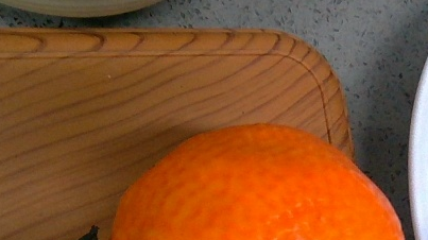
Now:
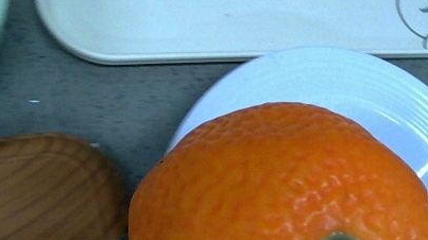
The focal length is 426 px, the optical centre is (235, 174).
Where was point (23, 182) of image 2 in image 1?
[253, 80]
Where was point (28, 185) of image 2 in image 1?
[257, 85]
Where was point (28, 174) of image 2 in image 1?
[257, 73]
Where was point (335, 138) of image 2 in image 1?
moved
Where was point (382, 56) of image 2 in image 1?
out of view
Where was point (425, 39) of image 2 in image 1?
out of view
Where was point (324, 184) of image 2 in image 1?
moved
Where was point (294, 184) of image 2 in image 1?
moved
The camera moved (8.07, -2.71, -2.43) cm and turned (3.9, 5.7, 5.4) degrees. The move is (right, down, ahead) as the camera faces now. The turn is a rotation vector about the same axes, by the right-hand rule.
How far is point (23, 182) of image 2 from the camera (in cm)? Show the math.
In image 1: (253, 80)
Lens distortion: small
Corrected for the turn = (253, 80) rotated by (-3.9, -5.7, -5.4) degrees = (203, 111)
Shift in x = 203 - 23 = 180 px
Pixels from centre = 203 - 235 = -32 px
Depth = (focal length × move right - pixels from centre × move ahead) / shift = (426 × 8.07 - (-32) × (-2.43)) / 180 = (3437.82 - 77.76) / 180 = 3360.06 / 180 = 18.7 cm
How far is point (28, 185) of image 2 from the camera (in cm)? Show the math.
In image 1: (257, 85)
Lens distortion: small
Corrected for the turn = (257, 85) rotated by (-3.9, -5.7, -5.4) degrees = (208, 115)
Shift in x = 208 - 28 = 180 px
Pixels from centre = 208 - 235 = -27 px
Depth = (focal length × move right - pixels from centre × move ahead) / shift = (426 × 8.07 - (-27) × (-2.43)) / 180 = (3437.82 - 65.61) / 180 = 3372.21 / 180 = 18.7 cm
